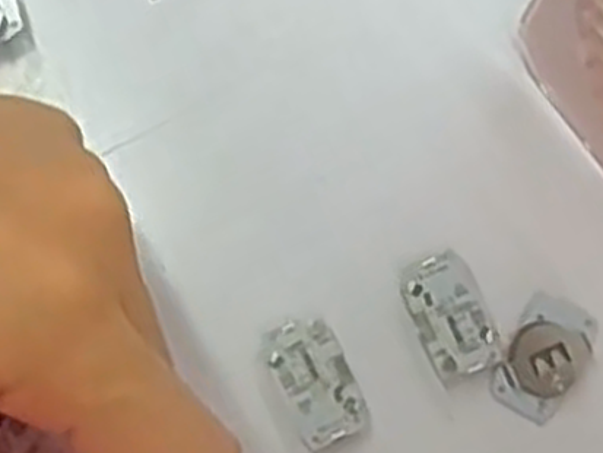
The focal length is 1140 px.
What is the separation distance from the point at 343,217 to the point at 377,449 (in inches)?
2.31

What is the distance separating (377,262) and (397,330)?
1.8 centimetres

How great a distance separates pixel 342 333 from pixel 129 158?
7.3cm

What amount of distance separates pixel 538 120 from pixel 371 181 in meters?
0.05

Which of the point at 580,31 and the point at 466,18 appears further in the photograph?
the point at 466,18

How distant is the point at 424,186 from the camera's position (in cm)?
29.7

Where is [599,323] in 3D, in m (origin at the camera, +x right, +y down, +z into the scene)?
(0.075, 0.024, 0.292)

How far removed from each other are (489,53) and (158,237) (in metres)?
0.10

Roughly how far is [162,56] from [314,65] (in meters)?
0.04

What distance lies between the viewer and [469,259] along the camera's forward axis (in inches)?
11.51

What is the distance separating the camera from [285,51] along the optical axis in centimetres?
30.7

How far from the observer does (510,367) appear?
28.4cm

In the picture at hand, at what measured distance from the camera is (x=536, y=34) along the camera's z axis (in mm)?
280

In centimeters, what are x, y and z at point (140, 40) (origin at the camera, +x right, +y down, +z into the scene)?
(-4.4, -5.1, 30.8)

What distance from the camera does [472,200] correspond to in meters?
0.30

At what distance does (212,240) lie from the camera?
0.30 m

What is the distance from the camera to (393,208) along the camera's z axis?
0.971 ft

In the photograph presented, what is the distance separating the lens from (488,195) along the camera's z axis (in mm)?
296

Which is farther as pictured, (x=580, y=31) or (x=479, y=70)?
(x=479, y=70)

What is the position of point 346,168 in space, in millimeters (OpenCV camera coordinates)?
(12, -15, 299)
